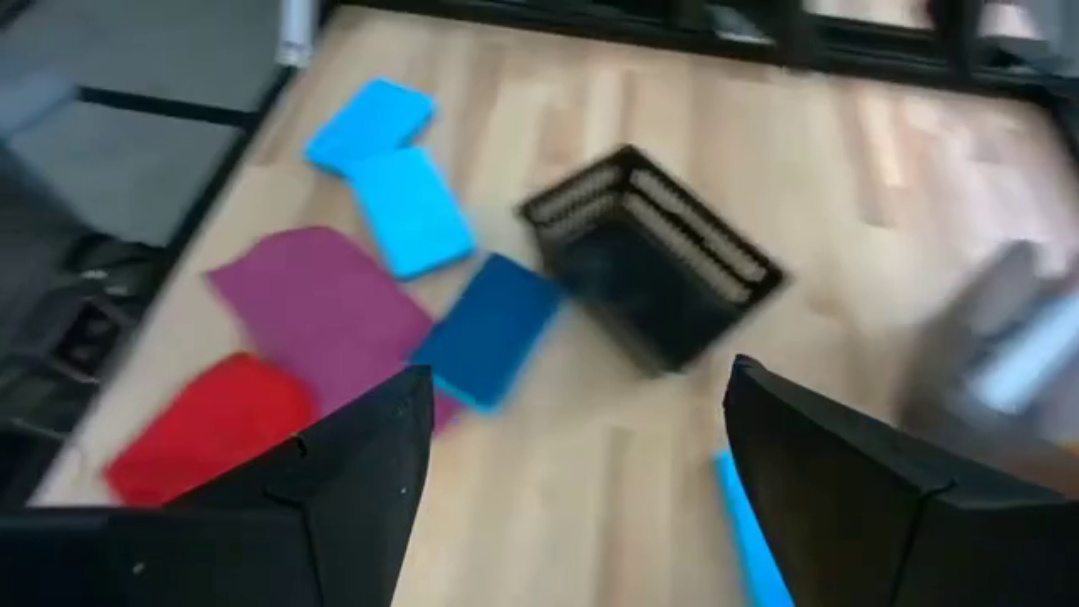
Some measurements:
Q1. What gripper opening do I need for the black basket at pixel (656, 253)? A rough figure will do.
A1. 11 cm

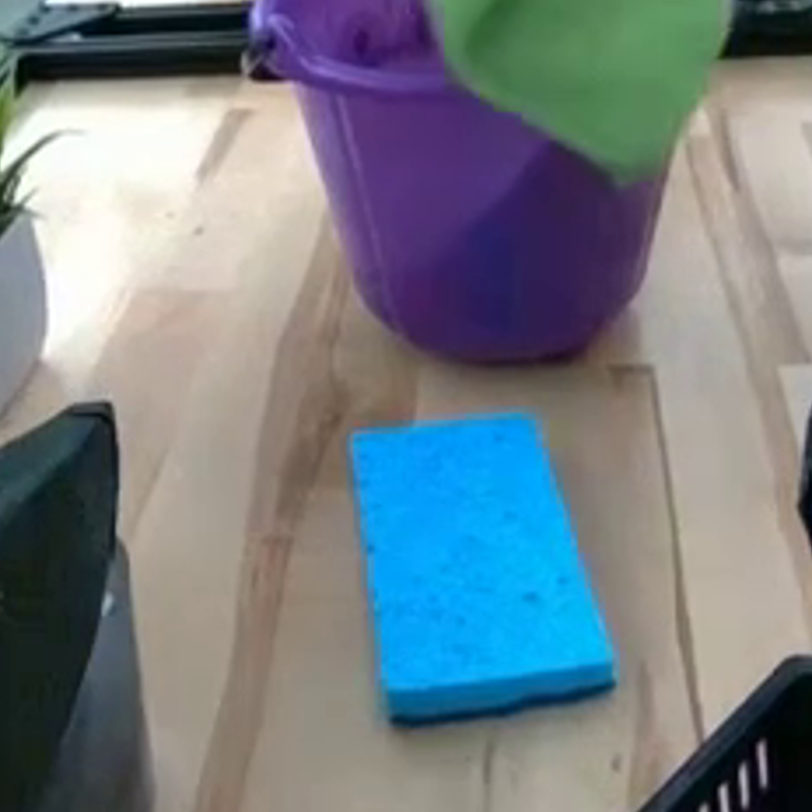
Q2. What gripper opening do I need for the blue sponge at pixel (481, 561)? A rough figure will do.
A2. 6 cm

